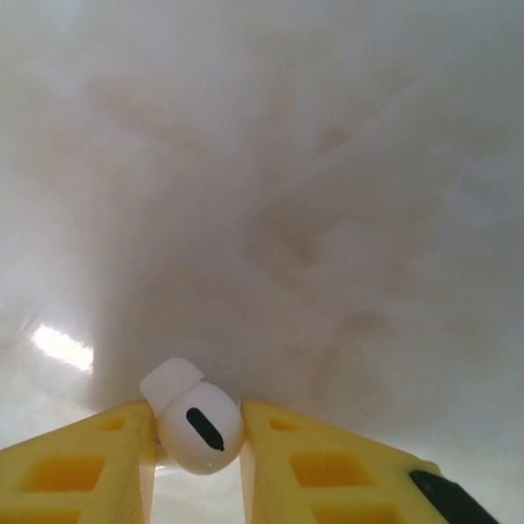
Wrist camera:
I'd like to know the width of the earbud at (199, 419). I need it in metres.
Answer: 0.016 m
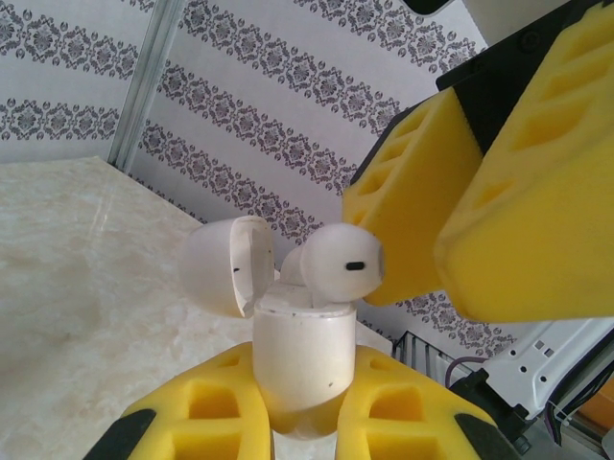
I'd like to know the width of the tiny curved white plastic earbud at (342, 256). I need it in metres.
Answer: 0.016 m
